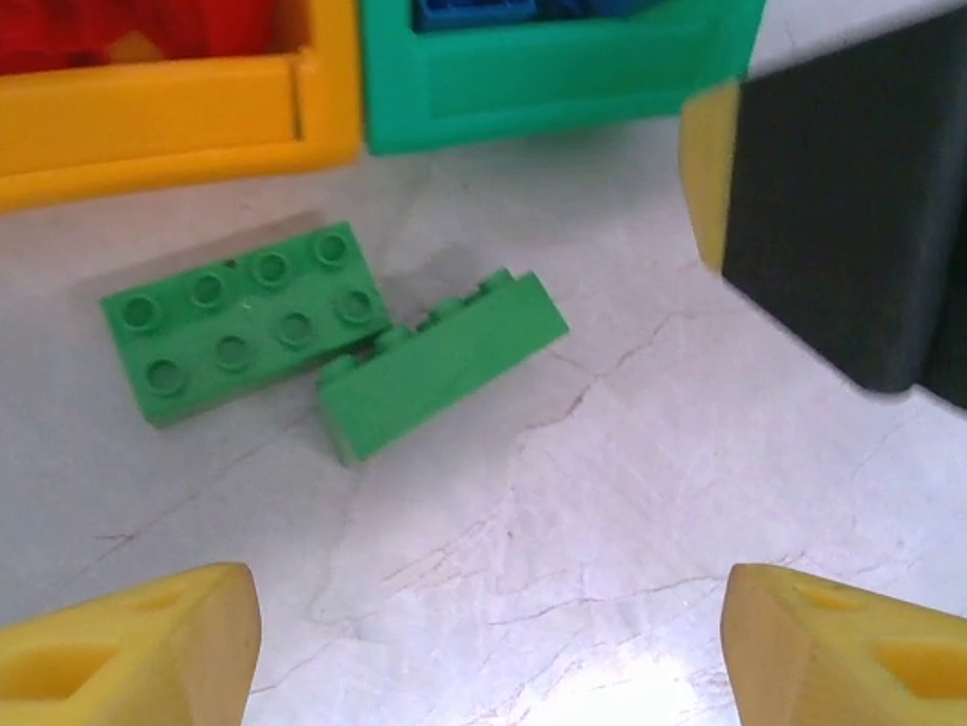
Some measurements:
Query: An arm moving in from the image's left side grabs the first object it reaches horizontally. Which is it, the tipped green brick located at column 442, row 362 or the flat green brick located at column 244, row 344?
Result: The flat green brick.
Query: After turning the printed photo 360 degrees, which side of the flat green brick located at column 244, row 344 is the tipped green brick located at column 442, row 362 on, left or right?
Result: Right.
